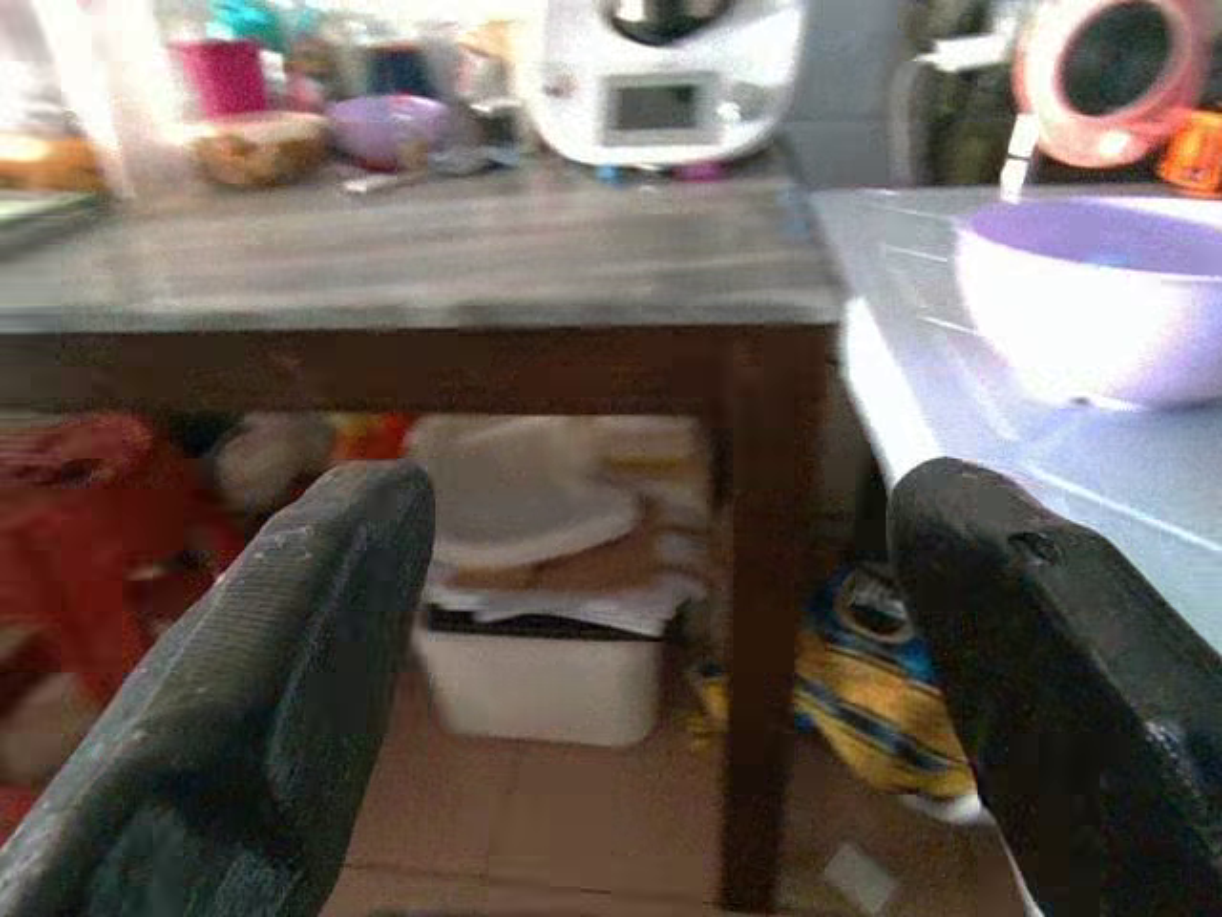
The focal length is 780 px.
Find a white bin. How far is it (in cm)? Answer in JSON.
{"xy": [548, 688], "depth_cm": 97.2}
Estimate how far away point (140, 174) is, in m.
0.79
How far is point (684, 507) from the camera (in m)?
1.04
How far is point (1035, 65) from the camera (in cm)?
65.6
